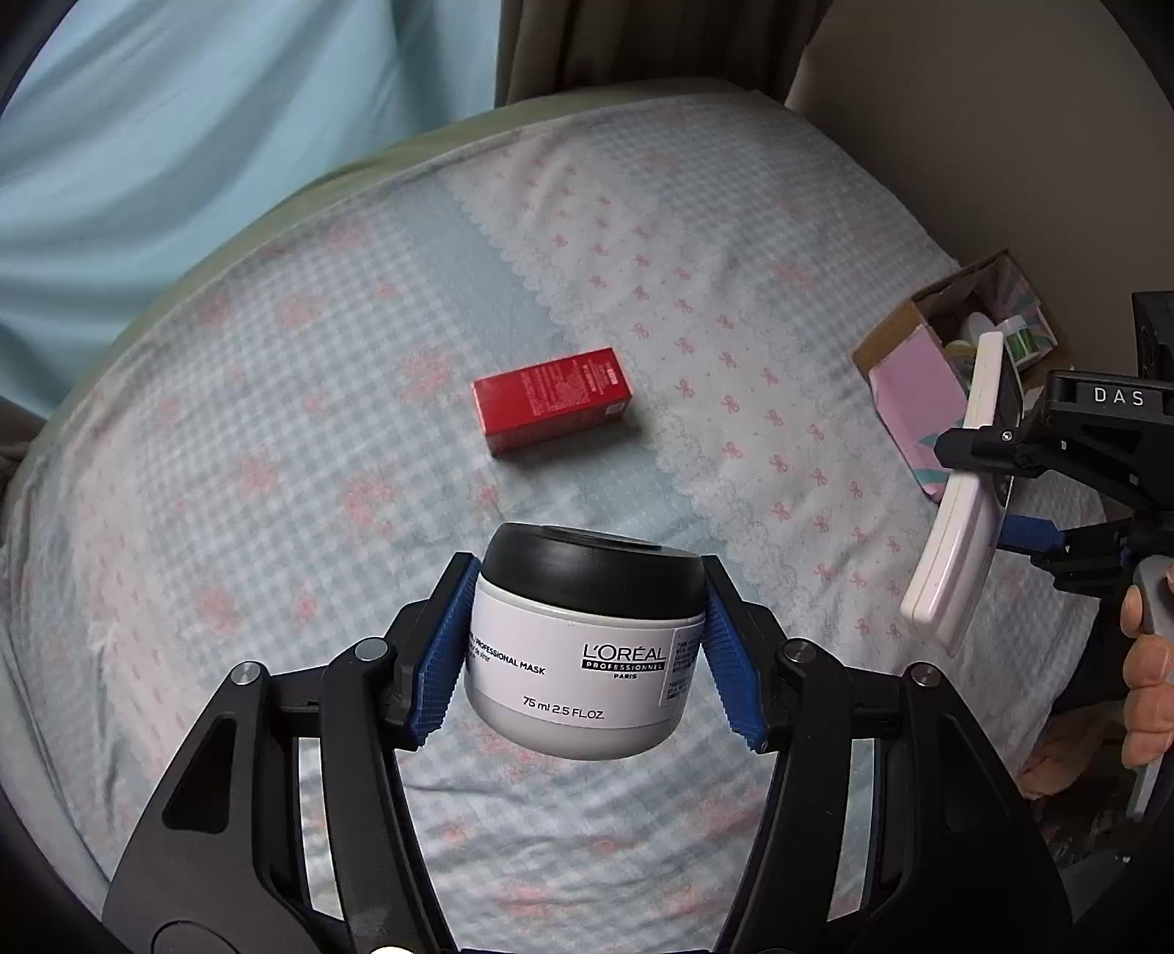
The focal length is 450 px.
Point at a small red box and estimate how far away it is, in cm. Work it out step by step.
Location: (552, 398)
Endpoints: (479, 420), (623, 377)
Size in the image = √((623 − 479)² + (420 − 377)²) = 150 px
Actual size ≈ 10.2 cm
Distance from the camera = focal length × actual size ÷ size in the image = 450 × 10.2 ÷ 150 = 30.6 cm
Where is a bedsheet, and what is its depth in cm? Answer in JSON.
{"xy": [275, 472], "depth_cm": 29.9}
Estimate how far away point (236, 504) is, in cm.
28.6
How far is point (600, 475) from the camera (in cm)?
32.5
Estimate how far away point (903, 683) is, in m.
0.057
